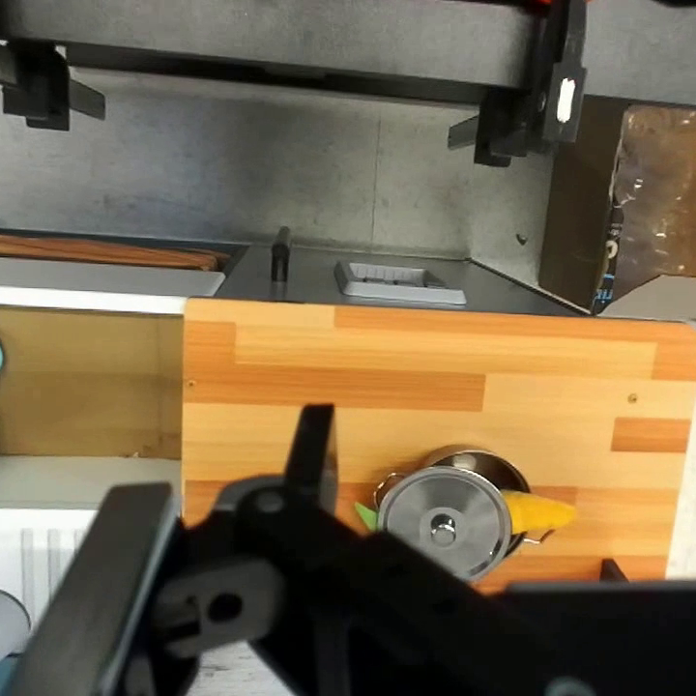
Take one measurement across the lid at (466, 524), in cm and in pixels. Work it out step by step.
True size ≈ 9.0 cm
Edge pixels: (399, 482), (506, 549)
Apparent size = √((506 − 399)² + (549 − 482)²) = 126 px
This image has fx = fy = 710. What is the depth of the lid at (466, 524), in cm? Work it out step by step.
Depth = focal length × true size / apparent size = 710 × 9.0 / 126 = 50.7 cm
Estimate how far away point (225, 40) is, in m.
0.340
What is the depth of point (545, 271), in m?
1.049
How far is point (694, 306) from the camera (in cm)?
87.7
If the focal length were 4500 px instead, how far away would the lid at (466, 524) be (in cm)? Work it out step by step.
Depth = focal length × true size / apparent size = 4500 × 9.0 / 126 = 321.4 cm
